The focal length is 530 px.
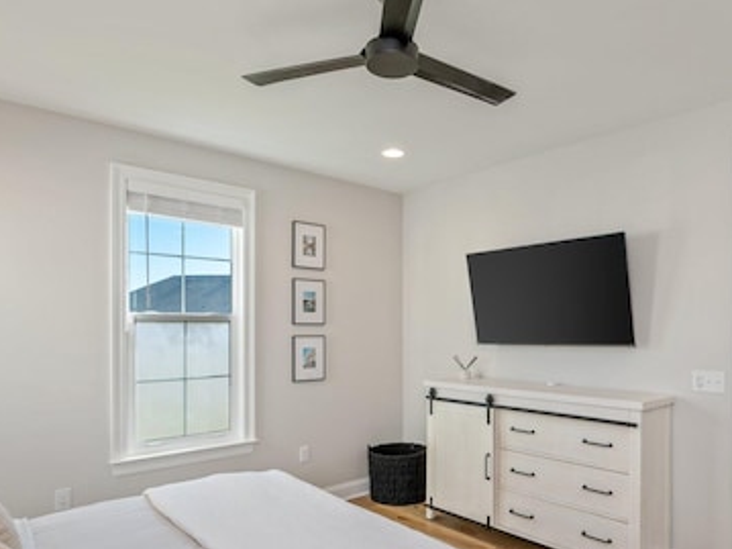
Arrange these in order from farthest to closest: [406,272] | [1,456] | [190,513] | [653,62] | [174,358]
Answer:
[406,272], [174,358], [1,456], [653,62], [190,513]

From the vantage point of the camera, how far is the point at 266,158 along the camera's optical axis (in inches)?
153

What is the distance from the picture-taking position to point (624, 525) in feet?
8.14

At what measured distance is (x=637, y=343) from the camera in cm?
298

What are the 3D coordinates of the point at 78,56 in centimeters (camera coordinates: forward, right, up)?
(258, -124, 93)

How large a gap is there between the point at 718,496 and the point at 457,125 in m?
2.49

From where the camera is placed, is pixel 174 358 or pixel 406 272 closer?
pixel 174 358

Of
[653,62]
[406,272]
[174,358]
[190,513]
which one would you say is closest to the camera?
[190,513]

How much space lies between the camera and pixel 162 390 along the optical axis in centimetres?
349

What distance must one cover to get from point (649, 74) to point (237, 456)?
332 cm

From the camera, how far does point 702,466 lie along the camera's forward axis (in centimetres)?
259

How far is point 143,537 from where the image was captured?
1790 millimetres

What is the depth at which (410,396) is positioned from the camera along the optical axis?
4512mm

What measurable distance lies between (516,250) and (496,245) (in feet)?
1.07

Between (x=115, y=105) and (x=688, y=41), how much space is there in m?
2.80

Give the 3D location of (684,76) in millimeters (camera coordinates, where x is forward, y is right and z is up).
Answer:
(2505, 1518, 926)

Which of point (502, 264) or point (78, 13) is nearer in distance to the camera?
point (78, 13)

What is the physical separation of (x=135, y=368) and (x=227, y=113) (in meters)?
1.63

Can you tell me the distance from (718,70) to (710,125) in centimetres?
44

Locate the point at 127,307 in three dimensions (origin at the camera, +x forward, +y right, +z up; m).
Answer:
(3.38, -1.43, -0.22)

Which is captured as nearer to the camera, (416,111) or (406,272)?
(416,111)

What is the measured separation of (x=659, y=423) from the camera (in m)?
2.67

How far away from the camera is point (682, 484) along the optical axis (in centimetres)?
266
